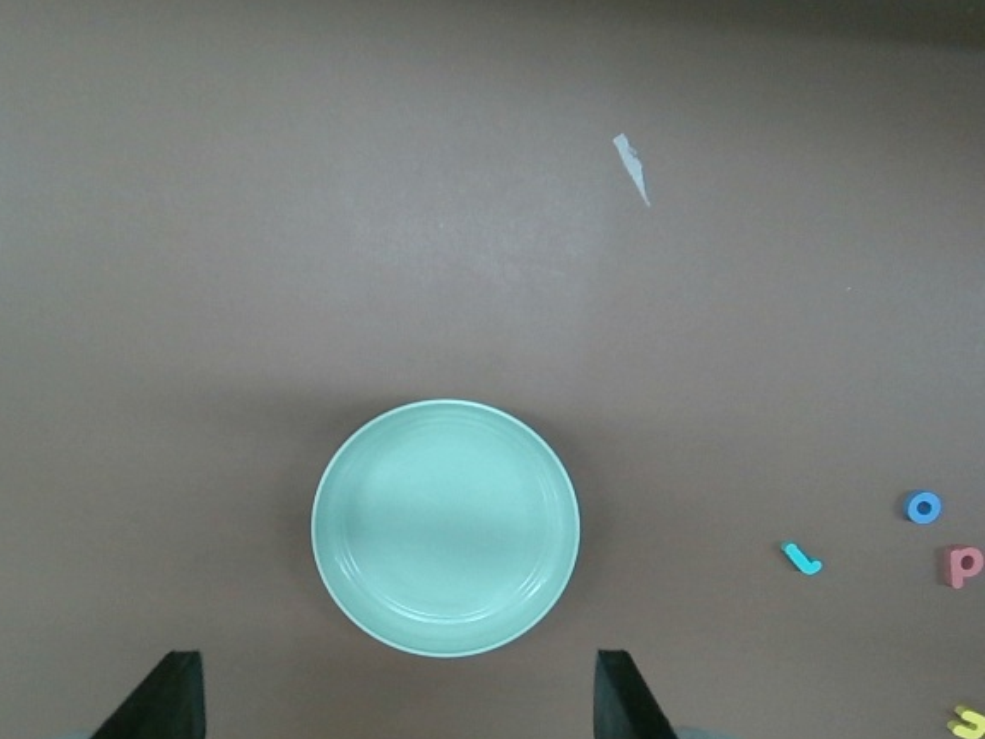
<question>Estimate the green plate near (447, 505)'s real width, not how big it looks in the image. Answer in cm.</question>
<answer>19.8 centimetres.</answer>
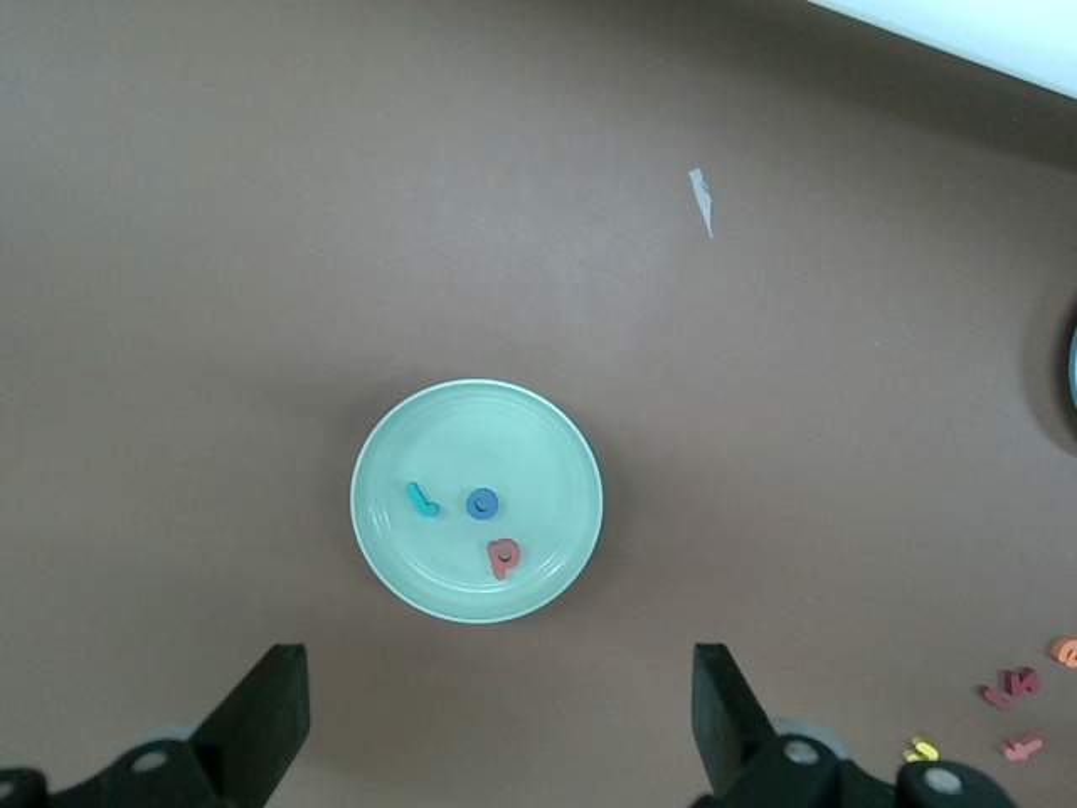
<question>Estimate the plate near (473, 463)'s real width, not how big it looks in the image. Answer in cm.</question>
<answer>19.7 centimetres.</answer>
